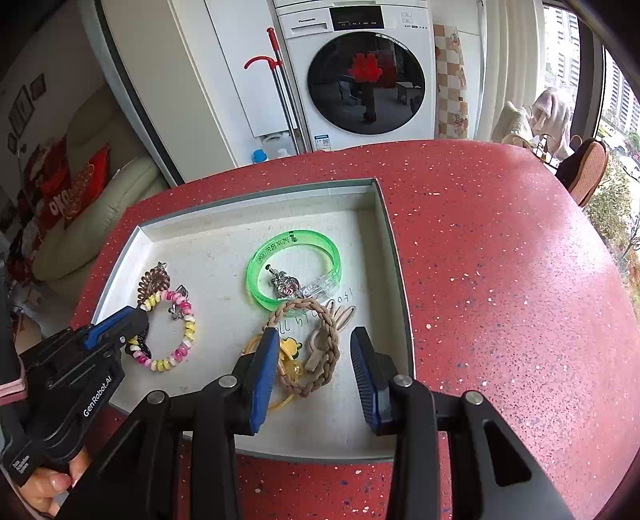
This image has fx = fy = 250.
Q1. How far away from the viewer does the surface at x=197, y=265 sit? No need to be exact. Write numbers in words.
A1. Two hundred thirty-three millimetres.

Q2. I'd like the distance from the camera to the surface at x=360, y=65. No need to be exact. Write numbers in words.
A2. Seven hundred seven millimetres.

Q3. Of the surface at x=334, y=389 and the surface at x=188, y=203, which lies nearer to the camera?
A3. The surface at x=334, y=389.

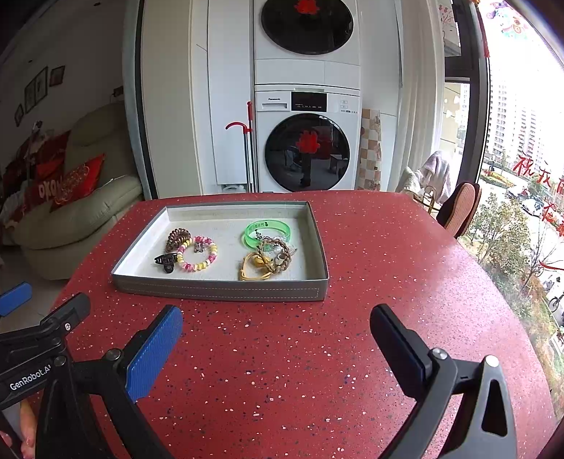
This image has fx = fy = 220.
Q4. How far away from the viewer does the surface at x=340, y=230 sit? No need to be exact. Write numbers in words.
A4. Four hundred three millimetres.

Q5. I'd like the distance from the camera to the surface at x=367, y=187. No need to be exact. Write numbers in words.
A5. One thousand three hundred ninety-seven millimetres.

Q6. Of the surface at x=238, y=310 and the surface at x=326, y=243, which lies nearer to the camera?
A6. The surface at x=238, y=310.

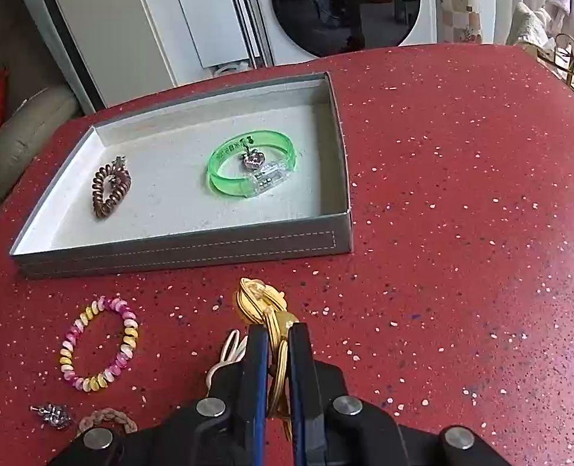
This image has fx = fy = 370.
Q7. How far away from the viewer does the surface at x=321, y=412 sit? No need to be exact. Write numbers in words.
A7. Seventy millimetres.

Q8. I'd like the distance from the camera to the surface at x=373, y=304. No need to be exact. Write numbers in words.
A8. Two hundred ten millimetres.

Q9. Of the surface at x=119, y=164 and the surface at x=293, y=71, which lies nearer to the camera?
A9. The surface at x=119, y=164.

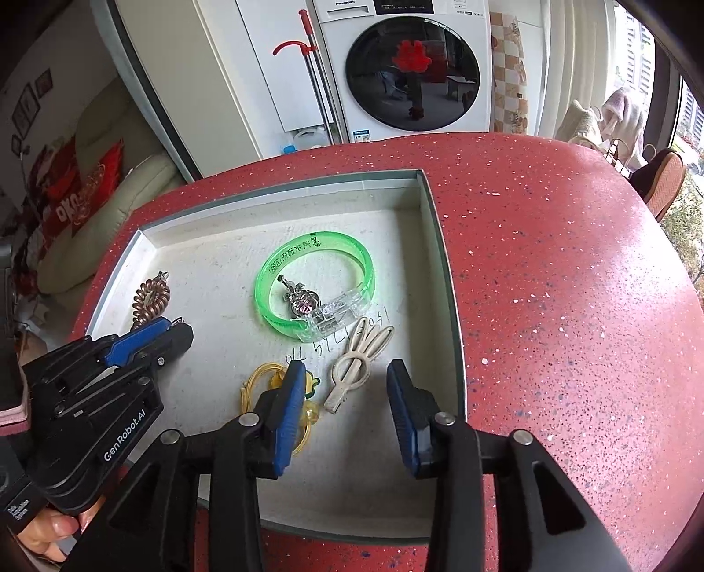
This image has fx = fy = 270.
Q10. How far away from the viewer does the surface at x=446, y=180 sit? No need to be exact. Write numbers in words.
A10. Two hundred fourteen millimetres.

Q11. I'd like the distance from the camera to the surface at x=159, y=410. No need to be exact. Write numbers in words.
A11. One hundred one millimetres.

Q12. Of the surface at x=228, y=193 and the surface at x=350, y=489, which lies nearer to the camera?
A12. The surface at x=350, y=489.

